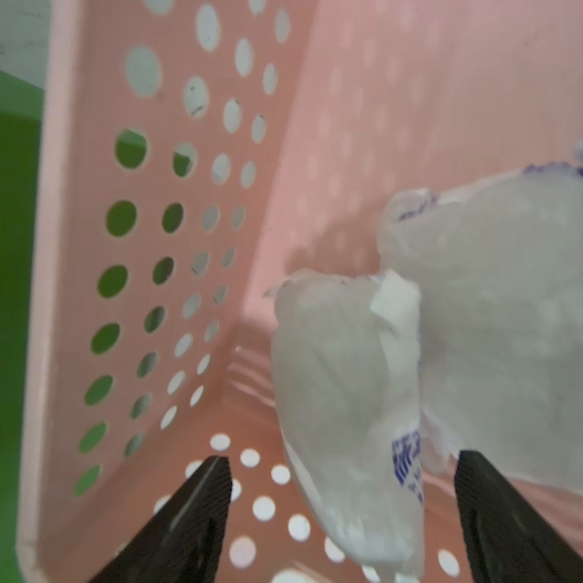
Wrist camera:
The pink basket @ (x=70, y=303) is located 3.1 in from the end effector's fingertips.
